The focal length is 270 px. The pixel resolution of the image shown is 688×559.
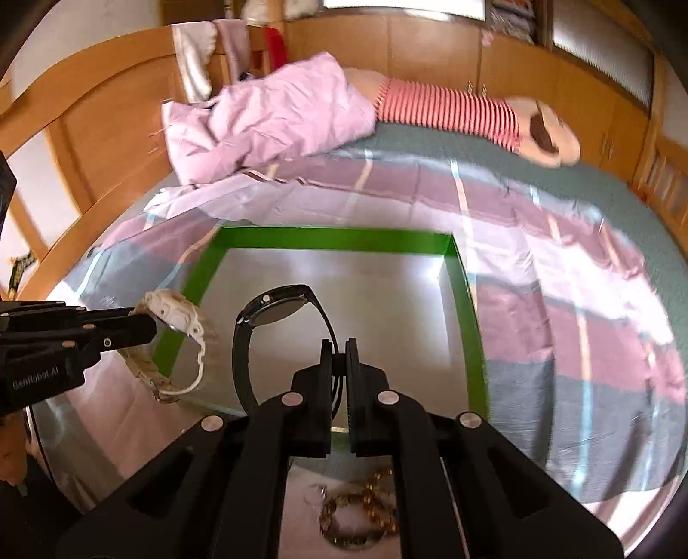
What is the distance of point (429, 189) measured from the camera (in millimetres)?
473

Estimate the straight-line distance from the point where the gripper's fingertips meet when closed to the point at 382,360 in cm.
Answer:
13.6

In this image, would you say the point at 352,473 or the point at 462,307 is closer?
the point at 352,473

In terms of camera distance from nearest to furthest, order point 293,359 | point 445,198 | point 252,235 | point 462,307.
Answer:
point 462,307
point 293,359
point 252,235
point 445,198

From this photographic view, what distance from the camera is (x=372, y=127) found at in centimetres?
62.2

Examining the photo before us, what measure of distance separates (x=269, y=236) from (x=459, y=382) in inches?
10.00

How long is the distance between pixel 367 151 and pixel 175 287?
49.7 cm

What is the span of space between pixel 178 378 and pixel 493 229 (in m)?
0.49

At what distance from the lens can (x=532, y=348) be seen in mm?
233

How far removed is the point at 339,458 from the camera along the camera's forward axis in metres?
0.19

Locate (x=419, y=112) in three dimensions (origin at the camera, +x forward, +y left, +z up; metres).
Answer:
(0.748, -0.273, 0.578)

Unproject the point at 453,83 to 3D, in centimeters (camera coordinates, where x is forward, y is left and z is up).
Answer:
(79.7, -46.6, 81.4)

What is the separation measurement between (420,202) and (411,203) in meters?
0.02

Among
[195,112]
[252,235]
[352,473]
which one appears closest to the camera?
[352,473]

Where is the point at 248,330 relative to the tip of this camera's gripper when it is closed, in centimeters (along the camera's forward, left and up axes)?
(0.3, 4.9, 1.0)

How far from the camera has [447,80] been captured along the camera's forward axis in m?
0.80

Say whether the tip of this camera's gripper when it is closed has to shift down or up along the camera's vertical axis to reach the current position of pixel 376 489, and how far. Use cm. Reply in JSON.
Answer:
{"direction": "down", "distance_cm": 13.8}

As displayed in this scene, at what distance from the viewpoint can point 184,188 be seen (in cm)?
47.2

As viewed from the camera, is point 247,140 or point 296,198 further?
point 247,140

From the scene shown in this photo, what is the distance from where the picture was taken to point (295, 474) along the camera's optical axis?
0.18 meters

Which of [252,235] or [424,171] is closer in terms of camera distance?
[252,235]

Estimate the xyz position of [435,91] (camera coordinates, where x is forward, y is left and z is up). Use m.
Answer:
(0.724, -0.341, 0.675)

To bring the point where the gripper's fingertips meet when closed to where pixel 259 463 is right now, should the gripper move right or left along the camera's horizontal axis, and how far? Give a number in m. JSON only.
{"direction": "left", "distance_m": 0.020}

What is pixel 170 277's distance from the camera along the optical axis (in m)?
0.34

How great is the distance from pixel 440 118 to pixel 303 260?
78.6 centimetres

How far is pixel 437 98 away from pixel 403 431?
991mm

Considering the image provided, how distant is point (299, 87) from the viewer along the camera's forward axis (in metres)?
0.55
